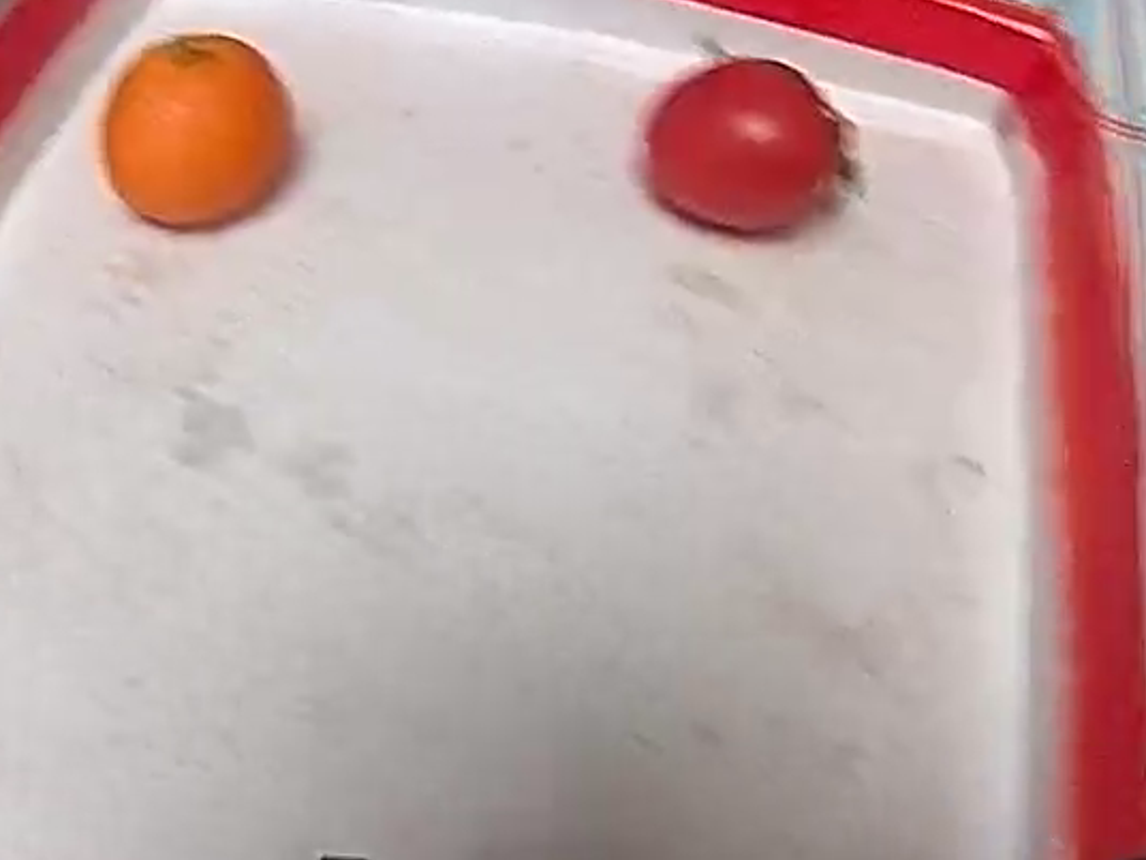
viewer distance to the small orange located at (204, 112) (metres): 0.198
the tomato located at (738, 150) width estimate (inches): 1.4
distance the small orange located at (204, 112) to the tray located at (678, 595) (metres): 0.113
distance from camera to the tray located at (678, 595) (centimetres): 19.3
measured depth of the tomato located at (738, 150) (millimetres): 216
